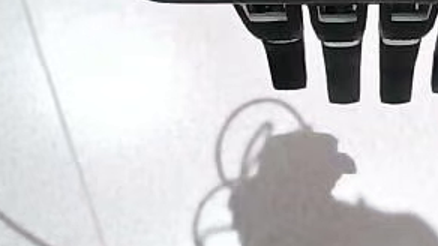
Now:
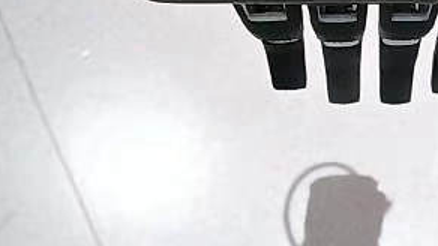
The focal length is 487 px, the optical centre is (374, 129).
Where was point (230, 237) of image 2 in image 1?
[204, 143]
